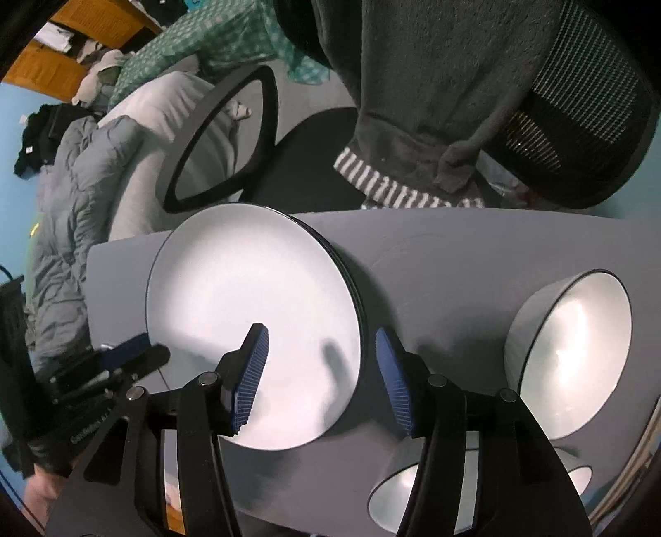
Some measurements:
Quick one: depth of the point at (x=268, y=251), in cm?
17 centimeters
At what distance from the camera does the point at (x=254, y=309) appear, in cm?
18 centimeters
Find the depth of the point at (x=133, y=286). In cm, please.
26 centimeters
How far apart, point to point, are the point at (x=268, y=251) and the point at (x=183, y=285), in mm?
82 millimeters
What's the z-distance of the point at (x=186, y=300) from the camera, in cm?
19 centimeters
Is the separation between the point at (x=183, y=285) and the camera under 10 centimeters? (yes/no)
No
